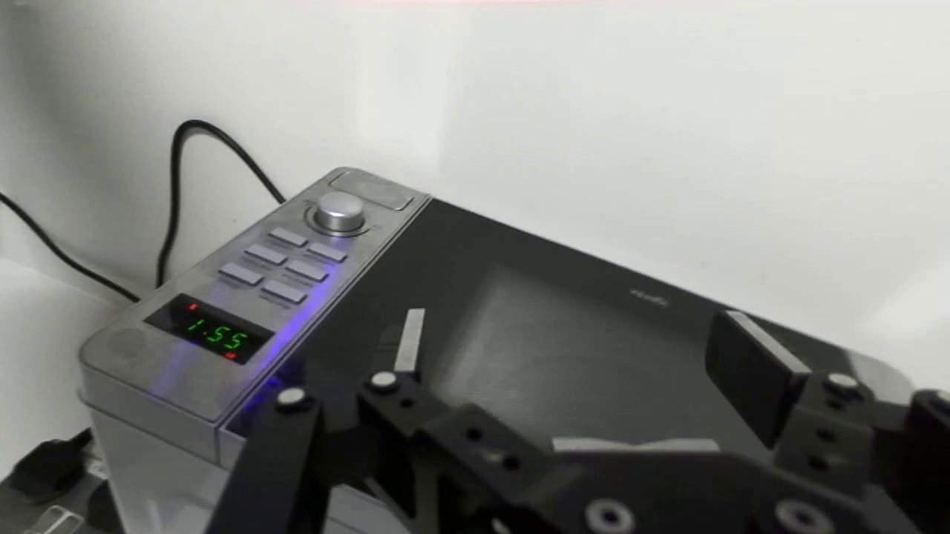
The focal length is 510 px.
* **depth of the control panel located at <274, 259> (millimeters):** 298
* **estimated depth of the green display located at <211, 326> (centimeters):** 24.9
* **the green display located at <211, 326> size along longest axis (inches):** 2.1
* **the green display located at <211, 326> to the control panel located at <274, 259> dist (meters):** 0.060
